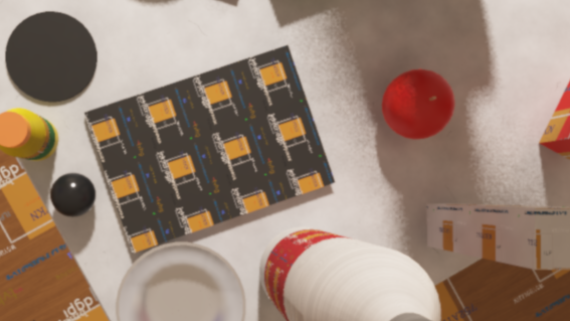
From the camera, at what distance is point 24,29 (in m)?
0.576

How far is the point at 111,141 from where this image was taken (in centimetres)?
57.9

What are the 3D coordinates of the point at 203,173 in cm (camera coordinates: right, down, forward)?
(-8.1, 1.3, 59.1)

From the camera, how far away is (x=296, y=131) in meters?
0.609

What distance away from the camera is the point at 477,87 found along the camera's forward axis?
0.651m

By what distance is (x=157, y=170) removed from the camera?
0.584m

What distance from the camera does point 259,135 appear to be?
0.603 m

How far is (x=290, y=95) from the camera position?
61.0cm

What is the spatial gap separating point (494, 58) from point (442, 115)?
0.392 feet

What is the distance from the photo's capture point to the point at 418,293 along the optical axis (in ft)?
1.155

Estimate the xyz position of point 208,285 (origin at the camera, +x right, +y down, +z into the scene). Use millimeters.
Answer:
(-76, 124, 591)

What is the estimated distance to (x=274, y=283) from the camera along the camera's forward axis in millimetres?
497

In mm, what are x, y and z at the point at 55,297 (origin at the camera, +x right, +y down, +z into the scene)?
(-551, 329, 1393)

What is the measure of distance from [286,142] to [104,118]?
18.2cm
